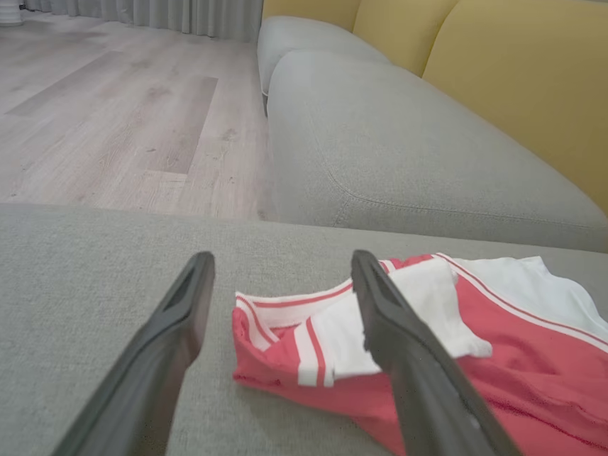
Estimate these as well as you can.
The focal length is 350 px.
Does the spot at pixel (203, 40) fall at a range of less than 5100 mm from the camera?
yes
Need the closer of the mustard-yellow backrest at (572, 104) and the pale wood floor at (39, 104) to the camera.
It's the mustard-yellow backrest.
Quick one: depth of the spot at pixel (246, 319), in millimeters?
I'd estimate 201 mm.
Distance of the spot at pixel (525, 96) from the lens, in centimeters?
It's roughly 93 cm from the lens.
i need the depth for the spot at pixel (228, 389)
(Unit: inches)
Roughly 8 in from the viewpoint.
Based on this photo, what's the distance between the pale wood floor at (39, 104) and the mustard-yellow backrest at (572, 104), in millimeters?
Just about 1783 mm.
